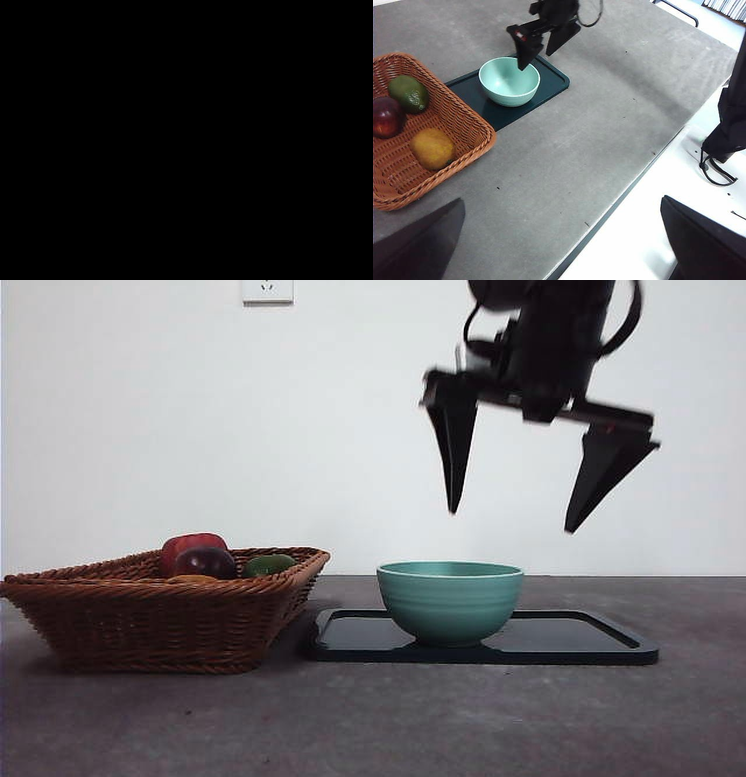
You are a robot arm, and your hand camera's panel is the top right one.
The along-axis distance from the fingertips to the green fruit located at 409,93 works out to 35.2 centimetres.
With respect to the gripper tips, the lateral displacement of the brown wicker basket located at 460,116 is 18.0 centimetres to the left.
The left-right offset of the red apple located at 386,116 with respect to the end effector is 28.2 centimetres to the left.
The camera sees the red apple located at 386,116 at a depth of 42.0 centimetres.
The lateral correction needed for the golden fruit located at 433,149 is to the left.
To be in line with the green fruit located at 409,93, the fingertips should slide 26.7 centimetres to the left.
Relative to the camera, the brown wicker basket located at 460,116 sits at a depth of 46.0 centimetres.
